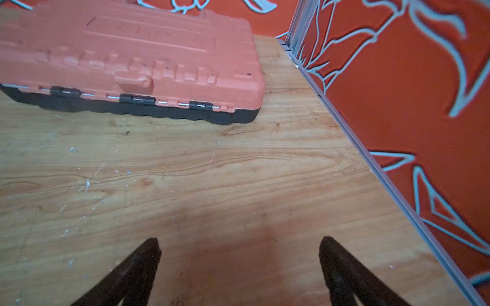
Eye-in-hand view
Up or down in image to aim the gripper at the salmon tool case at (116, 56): up
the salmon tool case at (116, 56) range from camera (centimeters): 17
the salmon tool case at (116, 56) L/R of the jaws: left
